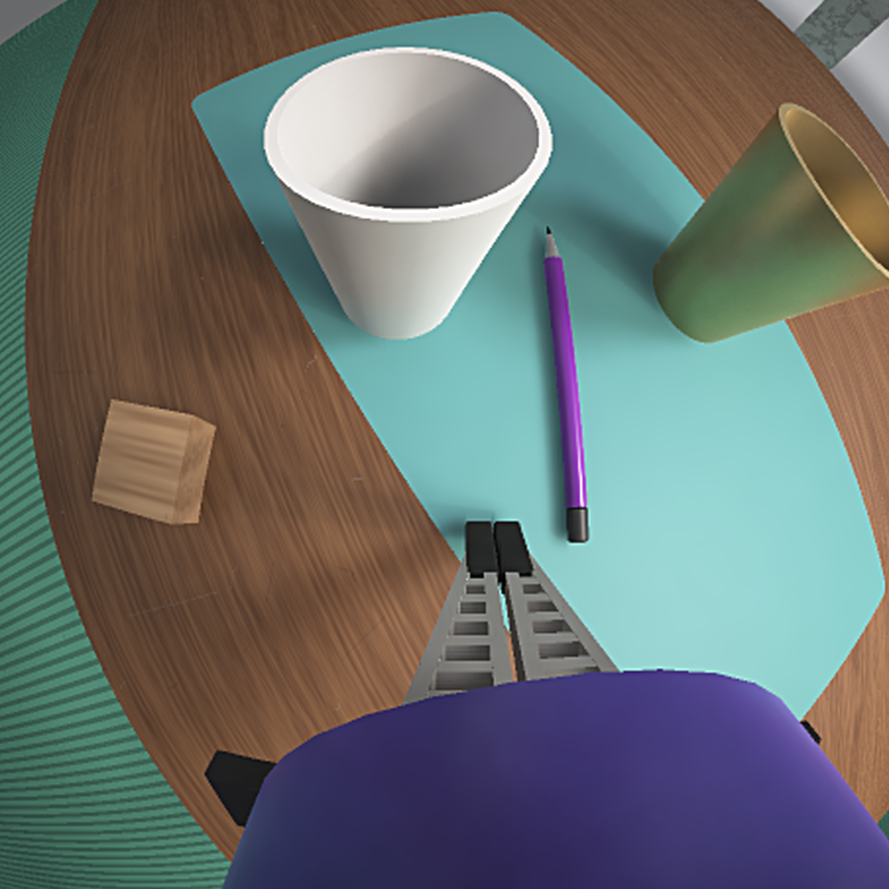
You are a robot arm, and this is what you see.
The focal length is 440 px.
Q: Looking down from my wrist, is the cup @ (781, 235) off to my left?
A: No
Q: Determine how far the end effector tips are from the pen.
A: About 2.2 inches
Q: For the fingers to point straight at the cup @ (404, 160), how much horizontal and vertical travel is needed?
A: Left by 1.2 inches / up by 5.0 inches
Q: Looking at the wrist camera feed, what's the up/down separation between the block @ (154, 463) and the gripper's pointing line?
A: Up by 1.3 inches
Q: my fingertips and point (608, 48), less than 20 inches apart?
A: Yes
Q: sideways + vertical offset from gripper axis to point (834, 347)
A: Right by 9.1 inches / up by 3.2 inches
